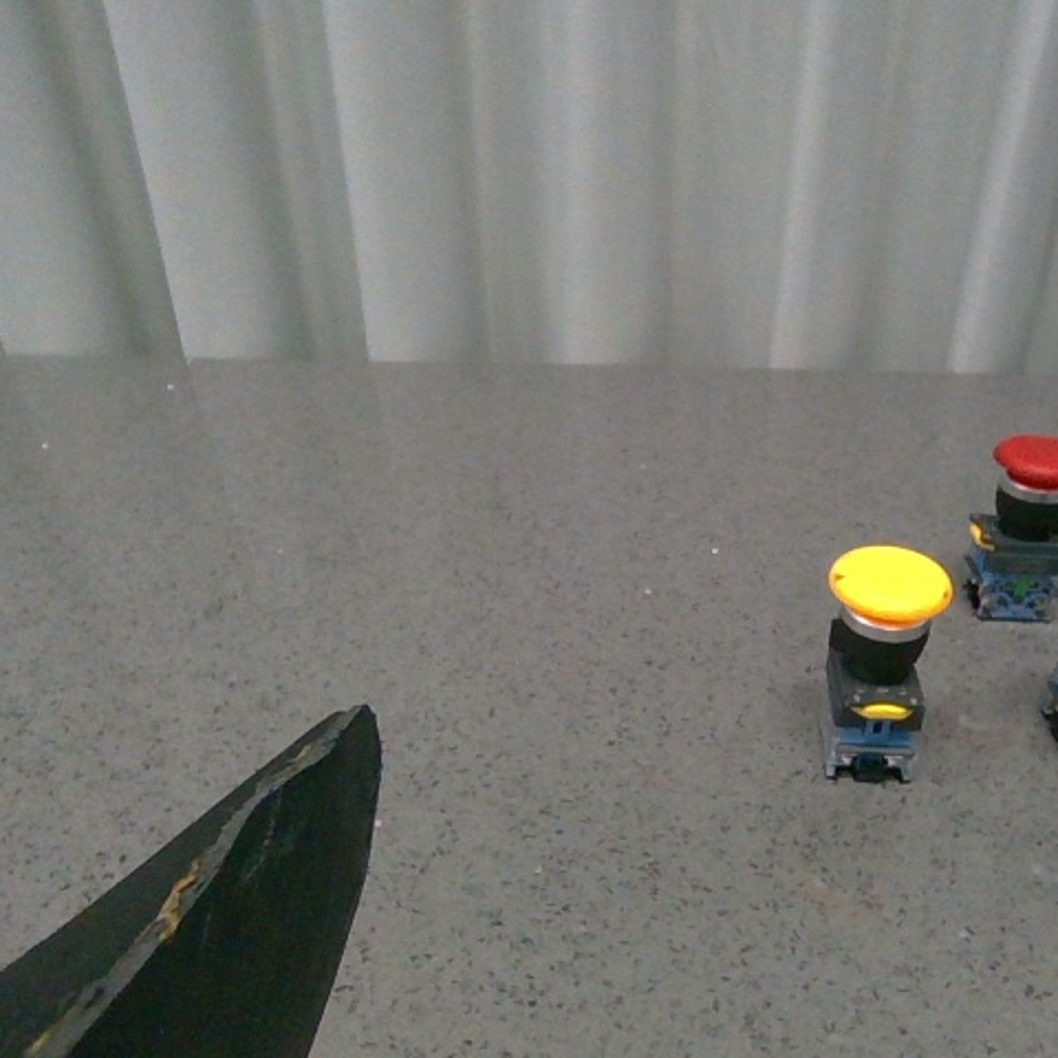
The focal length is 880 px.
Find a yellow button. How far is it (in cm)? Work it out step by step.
Pixel: (891, 585)
Opposite edges: (829, 585), (951, 585)
Span in pixels = 951 - 829 = 122 px
Actual span: about 3.8 cm
Distance = focal length * actual span / span in pixels = 880 * 3.8 / 122 = 27.4 cm
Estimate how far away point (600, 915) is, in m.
0.254
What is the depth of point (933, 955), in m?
0.244
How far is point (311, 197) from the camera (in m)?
0.663
